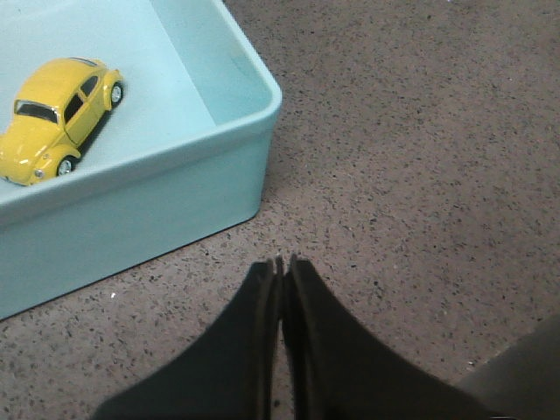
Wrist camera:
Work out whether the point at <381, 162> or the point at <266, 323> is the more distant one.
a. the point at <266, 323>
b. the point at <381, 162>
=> b
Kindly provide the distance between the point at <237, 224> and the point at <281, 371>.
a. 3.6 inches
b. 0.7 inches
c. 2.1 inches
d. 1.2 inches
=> a
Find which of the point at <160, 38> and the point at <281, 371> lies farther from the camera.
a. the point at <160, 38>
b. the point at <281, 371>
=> a
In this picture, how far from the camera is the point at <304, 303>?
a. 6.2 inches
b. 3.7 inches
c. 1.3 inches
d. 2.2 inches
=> b
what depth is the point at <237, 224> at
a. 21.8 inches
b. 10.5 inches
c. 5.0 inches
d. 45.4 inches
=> b
